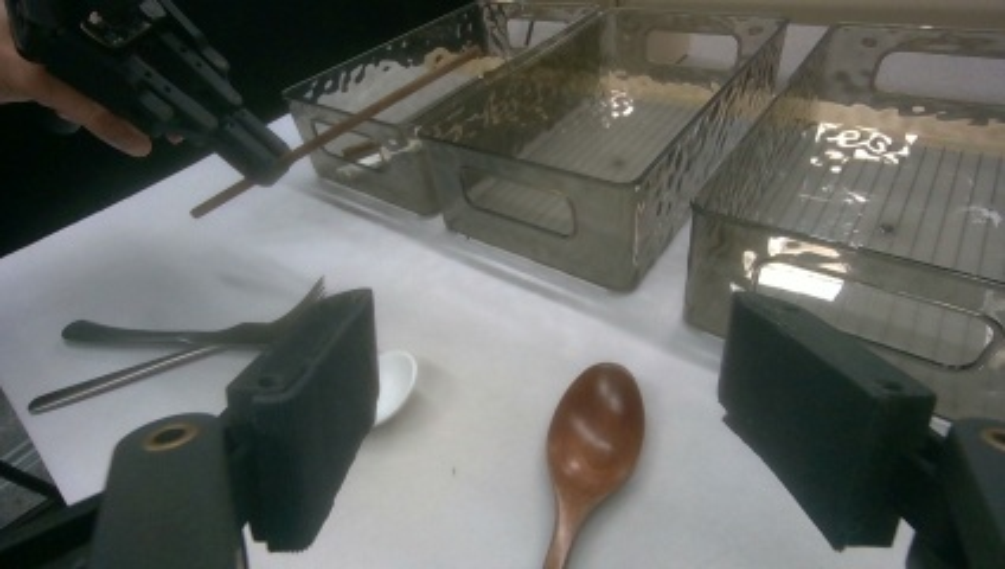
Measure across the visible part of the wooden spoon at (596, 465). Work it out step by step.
Actual span ~ 3.7 cm
Edges: (548, 465), (635, 466)
Span in pixels = sqrt((635 - 548)**2 + (466 - 465)**2) = 87 px
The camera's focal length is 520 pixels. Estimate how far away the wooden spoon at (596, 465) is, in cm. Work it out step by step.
Distance = focal length * actual span / span in pixels = 520 * 3.7 / 87 = 22.1 cm
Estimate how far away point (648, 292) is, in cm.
30.2
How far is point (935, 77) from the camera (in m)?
0.353
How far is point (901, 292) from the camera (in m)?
0.197
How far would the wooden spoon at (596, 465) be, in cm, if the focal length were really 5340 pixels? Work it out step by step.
Distance = focal length * actual span / span in pixels = 5340 * 3.7 / 87 = 227.1 cm
